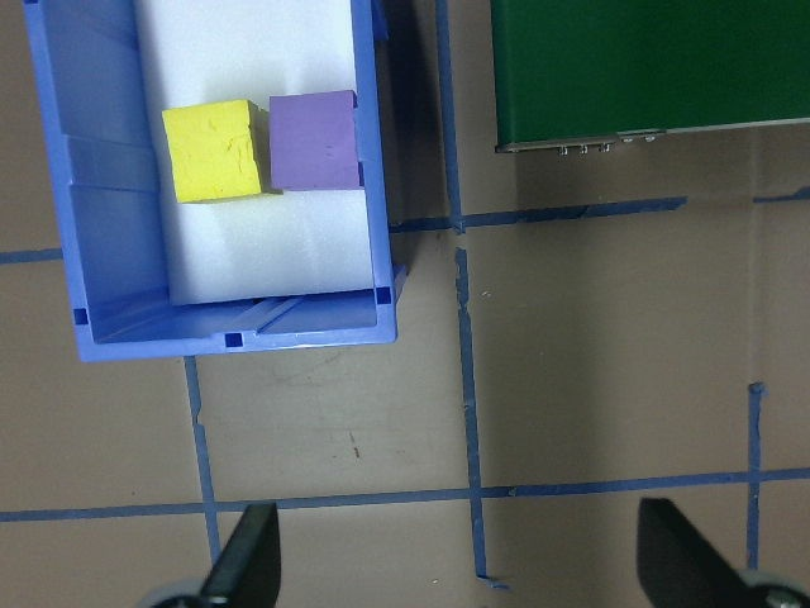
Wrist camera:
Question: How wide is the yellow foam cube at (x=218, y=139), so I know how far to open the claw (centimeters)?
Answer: approx. 6.4 centimeters

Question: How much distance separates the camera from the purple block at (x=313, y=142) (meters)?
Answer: approx. 0.382 meters

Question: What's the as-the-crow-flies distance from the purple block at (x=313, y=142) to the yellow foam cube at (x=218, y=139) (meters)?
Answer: approx. 0.064 meters

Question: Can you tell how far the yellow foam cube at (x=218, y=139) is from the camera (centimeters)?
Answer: approx. 38.6 centimeters

